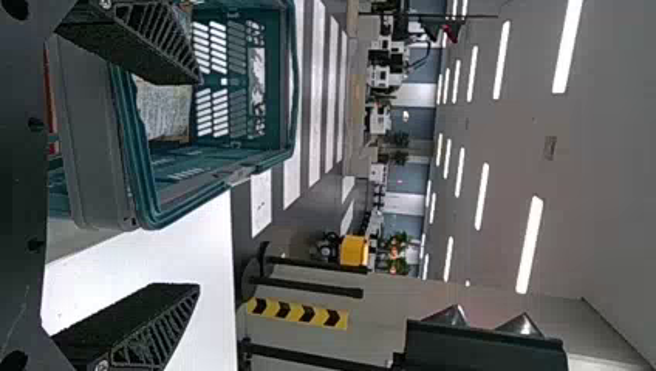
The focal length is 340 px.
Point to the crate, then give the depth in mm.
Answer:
[140, 186], 185 mm

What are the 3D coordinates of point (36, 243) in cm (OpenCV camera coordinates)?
(-11.0, 2.2, 12.5)

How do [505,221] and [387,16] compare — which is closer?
[505,221]

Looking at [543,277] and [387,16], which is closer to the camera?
[543,277]

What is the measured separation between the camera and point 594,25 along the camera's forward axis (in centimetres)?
299.6

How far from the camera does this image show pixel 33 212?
0.403 feet

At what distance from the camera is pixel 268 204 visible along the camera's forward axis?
288.4 cm

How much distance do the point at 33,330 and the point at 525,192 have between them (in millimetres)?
4834

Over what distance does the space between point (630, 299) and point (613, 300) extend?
0.170 metres

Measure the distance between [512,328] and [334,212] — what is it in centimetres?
452.3

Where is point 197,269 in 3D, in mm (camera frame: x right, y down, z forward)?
(-212, 139, 541)

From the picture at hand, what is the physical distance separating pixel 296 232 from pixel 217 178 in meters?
3.597

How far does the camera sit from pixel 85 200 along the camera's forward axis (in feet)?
0.622

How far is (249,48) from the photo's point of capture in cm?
44.6

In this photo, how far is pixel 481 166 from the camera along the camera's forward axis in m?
6.406

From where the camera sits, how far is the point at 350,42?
6144mm

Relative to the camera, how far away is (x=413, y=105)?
1259.1cm

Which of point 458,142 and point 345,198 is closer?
point 345,198
